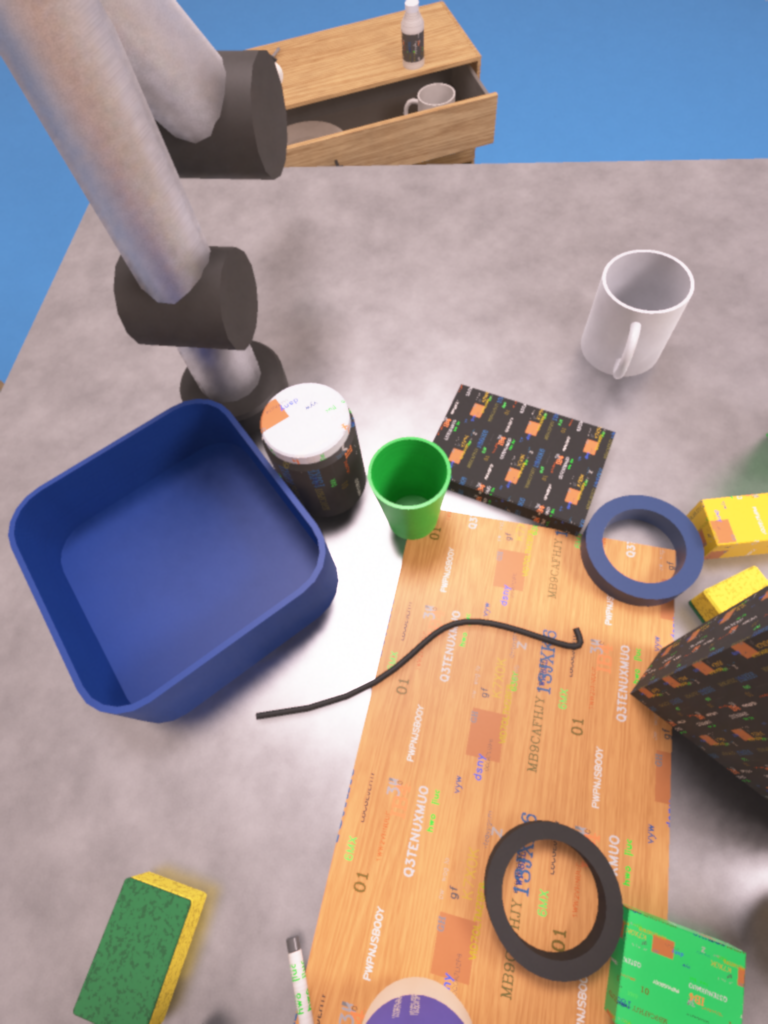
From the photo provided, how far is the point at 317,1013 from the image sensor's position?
1.393ft

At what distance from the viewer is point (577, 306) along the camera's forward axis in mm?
704

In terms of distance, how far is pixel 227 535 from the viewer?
0.601 metres

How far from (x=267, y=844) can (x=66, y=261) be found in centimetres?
80.9

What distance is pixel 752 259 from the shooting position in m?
0.714

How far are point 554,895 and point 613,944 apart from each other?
0.049 metres

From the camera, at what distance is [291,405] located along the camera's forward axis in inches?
20.44

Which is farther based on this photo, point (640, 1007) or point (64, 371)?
point (64, 371)

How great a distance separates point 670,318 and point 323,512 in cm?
40.6

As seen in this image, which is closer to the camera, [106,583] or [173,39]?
[173,39]

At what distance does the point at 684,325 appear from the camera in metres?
0.678

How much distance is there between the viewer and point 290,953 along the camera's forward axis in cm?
43.4

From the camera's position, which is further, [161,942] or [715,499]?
[715,499]

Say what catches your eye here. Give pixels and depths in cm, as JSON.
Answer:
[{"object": "mug", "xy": [623, 323], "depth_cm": 58.8}, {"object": "jar", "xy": [315, 448], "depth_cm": 49.7}]

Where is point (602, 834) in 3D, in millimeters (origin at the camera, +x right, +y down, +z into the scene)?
(177, 262, 460)

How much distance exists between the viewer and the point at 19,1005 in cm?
44.2

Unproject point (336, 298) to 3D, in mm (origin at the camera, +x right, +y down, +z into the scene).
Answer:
(-62, -280, 742)
